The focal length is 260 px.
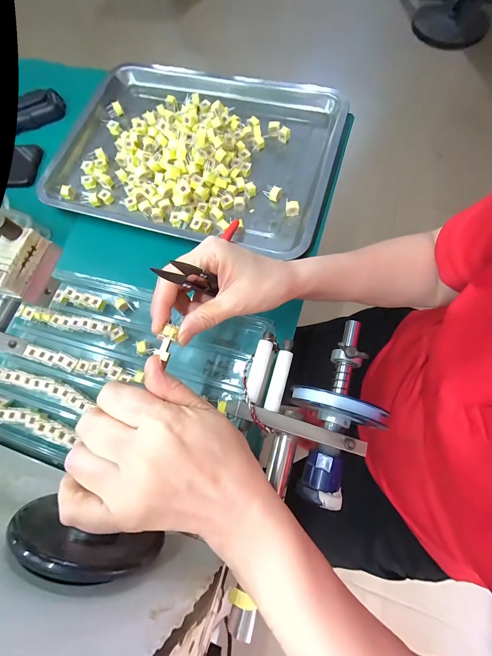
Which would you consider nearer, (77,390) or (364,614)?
(364,614)

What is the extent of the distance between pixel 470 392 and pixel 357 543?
31.7 cm

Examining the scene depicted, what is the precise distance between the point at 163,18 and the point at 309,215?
5.229 ft

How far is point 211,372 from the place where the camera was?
299mm

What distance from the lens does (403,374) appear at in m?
0.375

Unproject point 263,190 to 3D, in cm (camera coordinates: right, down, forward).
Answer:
(2.4, -19.0, 36.6)

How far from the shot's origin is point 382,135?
128.1 centimetres

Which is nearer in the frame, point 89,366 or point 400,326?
point 89,366

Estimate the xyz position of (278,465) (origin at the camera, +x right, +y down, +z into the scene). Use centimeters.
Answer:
(3.3, 13.7, 26.5)

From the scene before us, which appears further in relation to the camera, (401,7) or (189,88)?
(401,7)

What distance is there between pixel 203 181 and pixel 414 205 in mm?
1836

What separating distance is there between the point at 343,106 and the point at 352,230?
1634 millimetres

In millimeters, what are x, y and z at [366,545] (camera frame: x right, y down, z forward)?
(180, 323, 394)

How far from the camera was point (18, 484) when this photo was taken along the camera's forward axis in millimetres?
211

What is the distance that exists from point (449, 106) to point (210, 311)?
156.4 centimetres

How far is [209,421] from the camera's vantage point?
6.83 inches

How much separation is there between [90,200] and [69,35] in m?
1.676

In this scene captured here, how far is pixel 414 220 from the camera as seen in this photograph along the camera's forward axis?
176.1 cm

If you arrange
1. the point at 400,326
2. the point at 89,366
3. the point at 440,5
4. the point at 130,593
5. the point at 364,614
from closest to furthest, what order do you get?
the point at 130,593 < the point at 364,614 < the point at 89,366 < the point at 400,326 < the point at 440,5

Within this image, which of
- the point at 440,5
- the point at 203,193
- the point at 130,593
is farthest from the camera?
the point at 440,5

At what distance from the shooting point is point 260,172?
0.376 meters

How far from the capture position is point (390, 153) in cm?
136.1

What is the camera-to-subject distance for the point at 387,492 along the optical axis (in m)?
0.379
